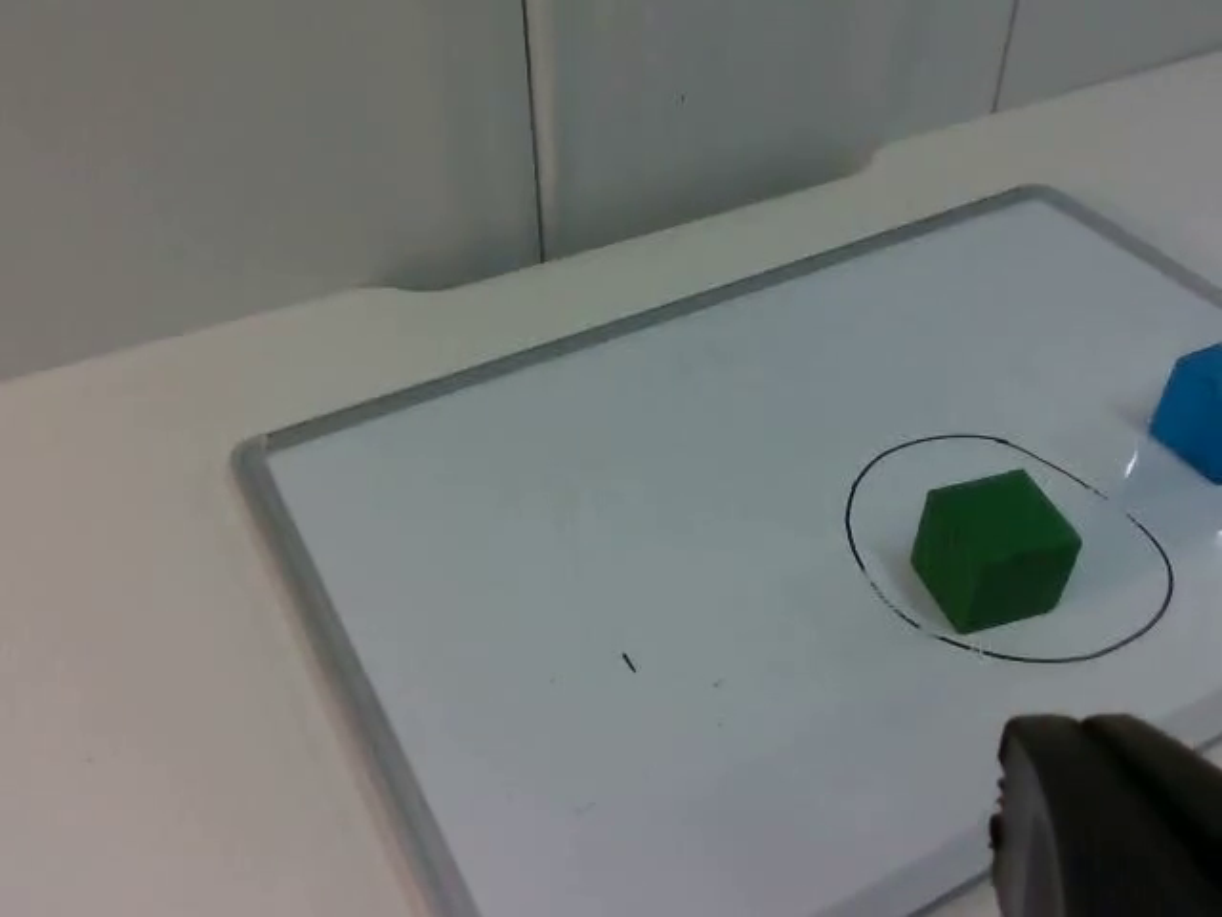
Locate the circle in 3D relative to the camera. Output x, y, z in cm, where the axes are x right, y down, z forward.

(24.0, 5.0, 56.4)

